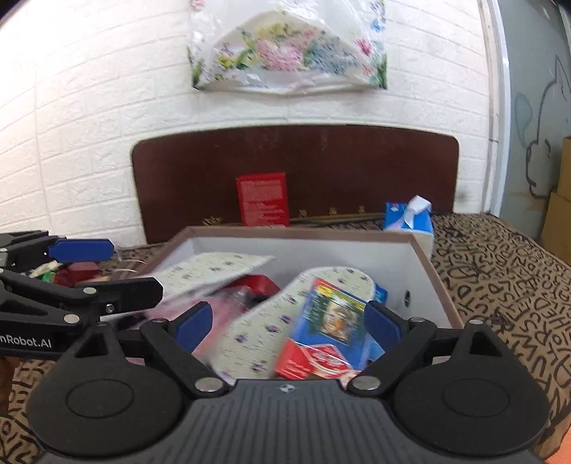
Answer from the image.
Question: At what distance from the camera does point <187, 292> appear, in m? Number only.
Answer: 0.197

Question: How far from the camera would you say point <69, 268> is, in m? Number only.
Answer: 0.342

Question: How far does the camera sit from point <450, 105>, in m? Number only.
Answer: 0.506

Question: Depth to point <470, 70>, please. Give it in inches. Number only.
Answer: 18.1

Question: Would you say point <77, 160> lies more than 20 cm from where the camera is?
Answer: yep

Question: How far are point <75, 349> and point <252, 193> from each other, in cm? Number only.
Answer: 47.5

